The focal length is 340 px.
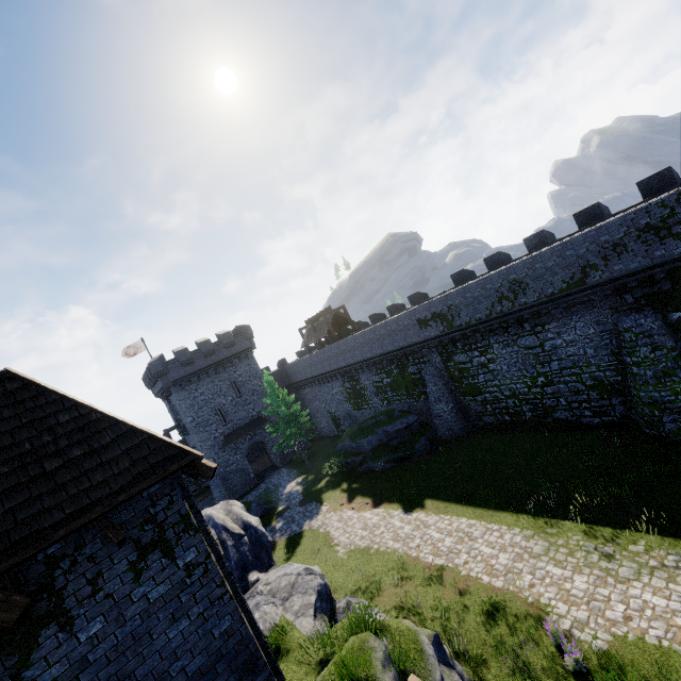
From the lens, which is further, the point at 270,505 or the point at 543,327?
the point at 270,505

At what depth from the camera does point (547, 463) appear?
58.5 feet

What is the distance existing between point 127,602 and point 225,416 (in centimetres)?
3385

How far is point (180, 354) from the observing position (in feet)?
120

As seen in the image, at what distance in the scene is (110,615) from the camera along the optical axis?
5.73m

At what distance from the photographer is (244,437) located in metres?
38.9

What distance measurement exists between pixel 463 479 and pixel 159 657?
58.7 ft

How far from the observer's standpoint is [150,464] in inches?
245

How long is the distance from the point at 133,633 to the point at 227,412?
112ft

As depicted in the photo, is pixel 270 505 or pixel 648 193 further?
pixel 270 505

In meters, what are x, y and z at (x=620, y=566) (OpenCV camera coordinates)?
(9.18, 7.40, 11.15)

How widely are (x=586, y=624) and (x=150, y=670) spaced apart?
11569 millimetres

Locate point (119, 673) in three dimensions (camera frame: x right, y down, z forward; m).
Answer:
(-3.65, 5.49, 5.62)

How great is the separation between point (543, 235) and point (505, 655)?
2098 centimetres

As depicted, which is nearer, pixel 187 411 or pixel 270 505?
pixel 270 505

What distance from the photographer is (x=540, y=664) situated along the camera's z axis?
9.54m

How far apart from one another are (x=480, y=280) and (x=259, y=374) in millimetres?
28881

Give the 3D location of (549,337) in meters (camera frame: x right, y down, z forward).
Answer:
(12.07, -0.15, 19.66)

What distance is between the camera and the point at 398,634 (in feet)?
27.7

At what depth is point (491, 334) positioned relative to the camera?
73.1 ft

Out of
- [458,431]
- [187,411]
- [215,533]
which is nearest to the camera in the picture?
[215,533]

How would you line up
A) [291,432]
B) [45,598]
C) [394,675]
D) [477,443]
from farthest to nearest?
1. [291,432]
2. [477,443]
3. [394,675]
4. [45,598]

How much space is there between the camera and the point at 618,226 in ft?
49.9
